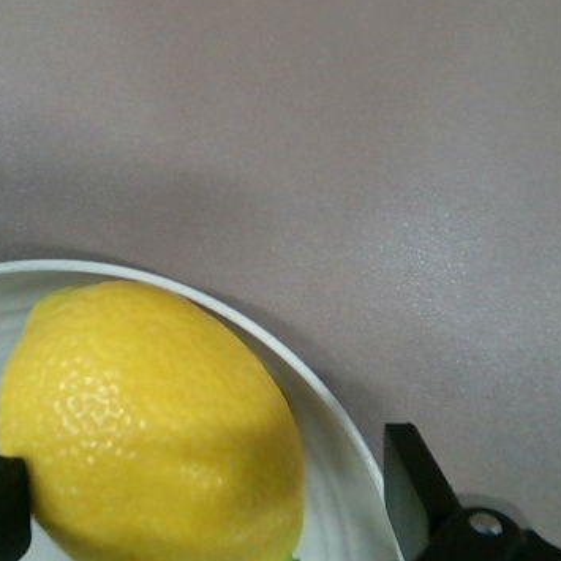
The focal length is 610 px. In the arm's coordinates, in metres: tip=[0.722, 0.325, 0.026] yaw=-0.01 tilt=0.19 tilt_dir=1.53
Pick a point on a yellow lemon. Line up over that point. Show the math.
Yellow lemon: pixel (150, 430)
Going straight down, the gripper lands at: (205, 433)
Gap right in the image: about -0.010 m
Gap up in the image: about 0.009 m
Image right, in the arm's axes = (cos(yaw), sin(yaw)) = (cos(-0.01), sin(-0.01)) = (1.000, -0.010)
Image up, in the arm's axes = (-sin(yaw), cos(yaw)) = (0.010, 1.000)
Move = gap right * image right + gap up * image up = -0.010 * (1.000, -0.010) + 0.009 * (0.010, 1.000) = (-0.010, 0.009) m
Target = tip + move = (0.722, 0.325) + (-0.010, 0.009) = (0.712, 0.334) m
Distance to move = sqrt((-0.010)^2 + 0.009^2) = 0.013 m
Lined up before moving (within 0.02 m)? 0.013 < 0.02, so yes
